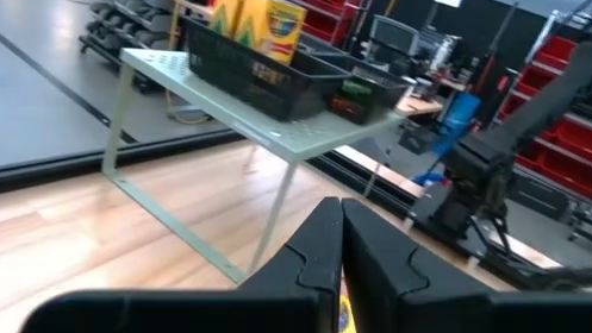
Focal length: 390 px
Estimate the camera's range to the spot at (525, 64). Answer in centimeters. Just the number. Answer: 317
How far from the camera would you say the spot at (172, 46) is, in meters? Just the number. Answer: 2.66
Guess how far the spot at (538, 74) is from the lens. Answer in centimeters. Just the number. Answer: 317
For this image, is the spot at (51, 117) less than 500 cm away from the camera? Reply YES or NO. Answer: YES
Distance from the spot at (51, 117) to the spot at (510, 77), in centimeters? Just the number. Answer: 341
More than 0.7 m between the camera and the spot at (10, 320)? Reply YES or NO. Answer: NO
